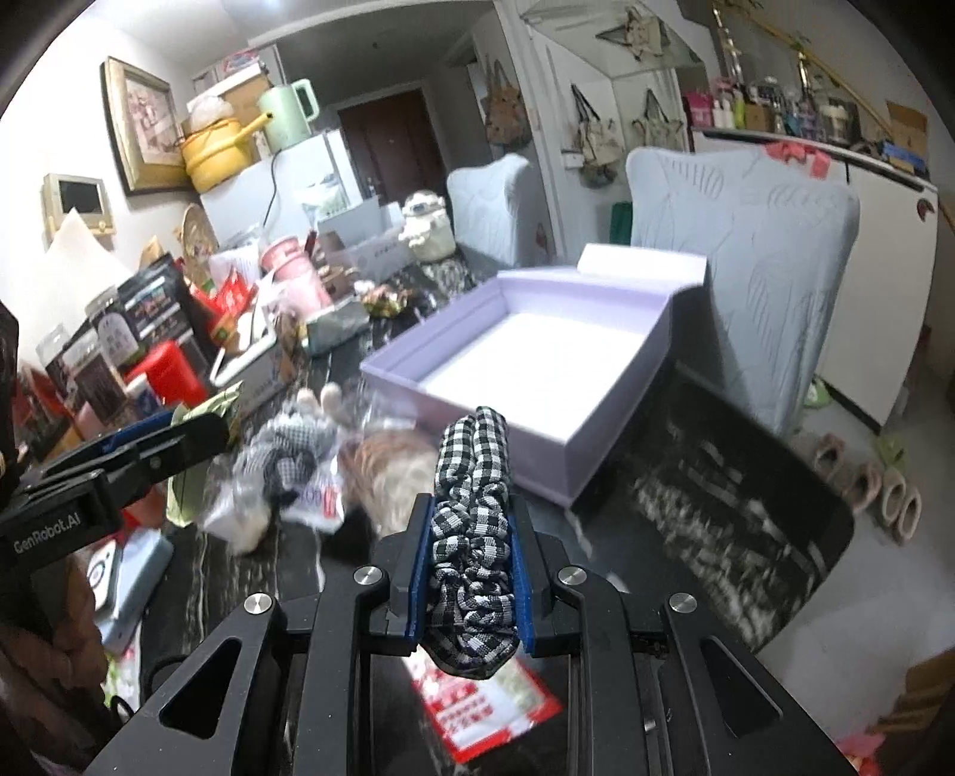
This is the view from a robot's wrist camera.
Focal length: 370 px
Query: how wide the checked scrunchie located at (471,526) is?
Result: 0.022 m.
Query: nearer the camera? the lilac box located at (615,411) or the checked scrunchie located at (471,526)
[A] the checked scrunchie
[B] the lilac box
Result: [A]
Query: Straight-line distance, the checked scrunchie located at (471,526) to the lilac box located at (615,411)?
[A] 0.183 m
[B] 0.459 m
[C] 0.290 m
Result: [A]
